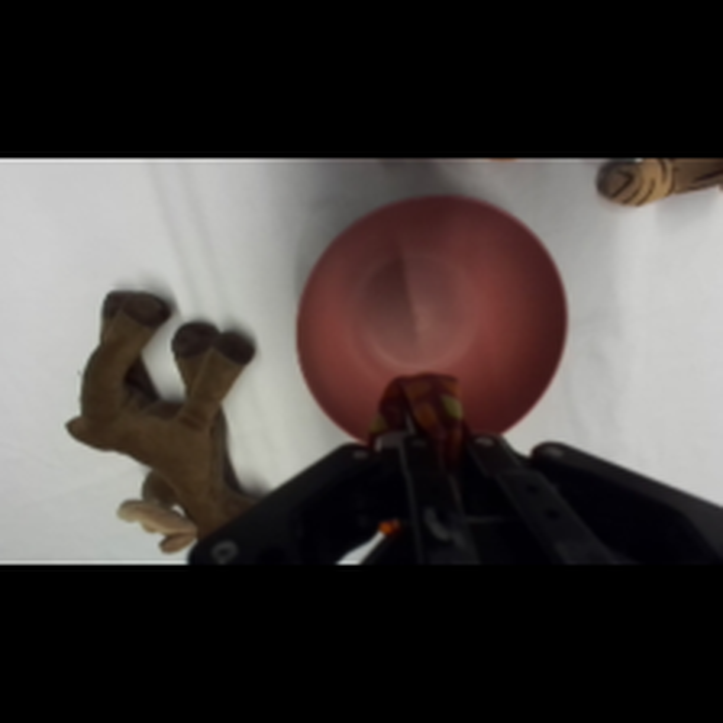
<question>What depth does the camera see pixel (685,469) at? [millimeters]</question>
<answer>349 mm</answer>
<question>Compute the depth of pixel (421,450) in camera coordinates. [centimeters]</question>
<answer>10.9 cm</answer>
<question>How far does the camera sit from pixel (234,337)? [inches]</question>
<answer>12.1 in</answer>
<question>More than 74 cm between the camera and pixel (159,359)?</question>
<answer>No</answer>
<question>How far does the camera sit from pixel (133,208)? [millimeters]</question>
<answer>290 mm</answer>
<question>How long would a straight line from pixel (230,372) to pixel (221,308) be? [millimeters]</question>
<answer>54 mm</answer>
